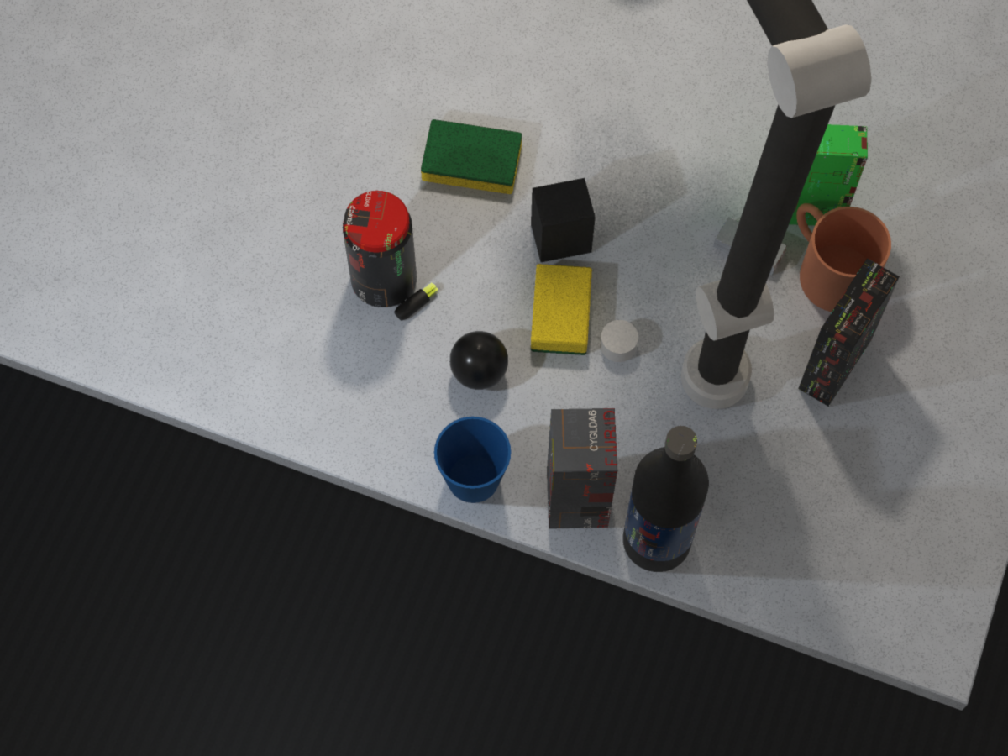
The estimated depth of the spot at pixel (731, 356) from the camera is 205 cm.
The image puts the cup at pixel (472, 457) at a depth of 212 cm.
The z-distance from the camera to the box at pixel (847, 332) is 200 cm.
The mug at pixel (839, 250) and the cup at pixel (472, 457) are 50 cm apart.
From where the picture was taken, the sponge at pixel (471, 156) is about 224 cm away.
